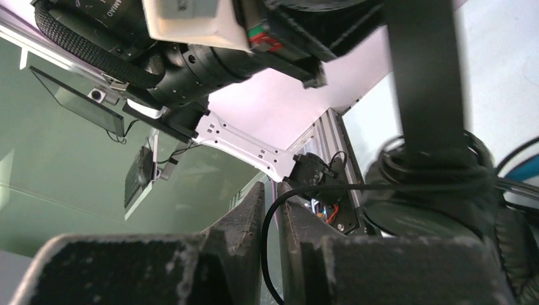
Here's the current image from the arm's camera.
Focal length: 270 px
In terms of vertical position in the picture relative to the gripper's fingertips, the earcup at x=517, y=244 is further down.
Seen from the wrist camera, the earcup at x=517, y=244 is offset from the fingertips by 22.2 cm to the right.
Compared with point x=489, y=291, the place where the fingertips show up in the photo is higher.
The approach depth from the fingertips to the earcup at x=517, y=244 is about 1.0 cm.
